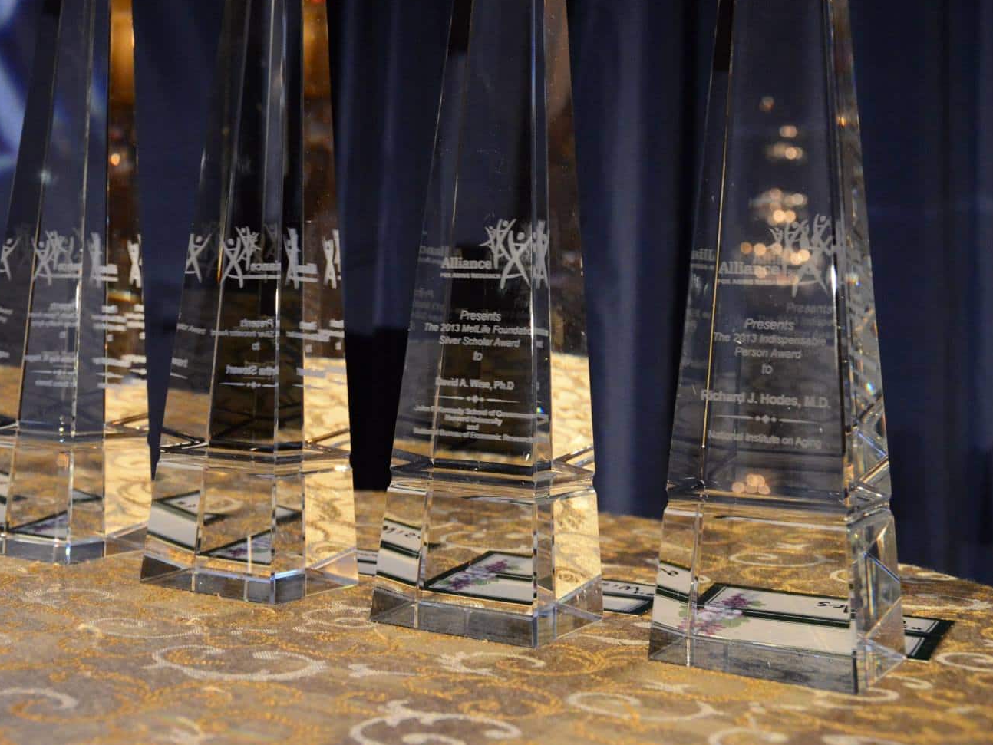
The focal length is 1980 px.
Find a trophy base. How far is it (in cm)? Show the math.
Location: (776, 659)
Edges: (648, 647), (893, 668)
Apparent size = √((893 − 648)² + (668 − 647)²) = 246 px
Actual size ≈ 8.4 cm
Distance = focal length × actual size ÷ apparent size = 1980 × 8.4 ÷ 246 = 67.6 cm
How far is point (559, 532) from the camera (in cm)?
73.0
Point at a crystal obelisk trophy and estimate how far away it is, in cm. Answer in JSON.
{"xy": [783, 316], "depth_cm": 68.9}
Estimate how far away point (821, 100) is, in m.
0.690
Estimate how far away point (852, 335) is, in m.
0.687
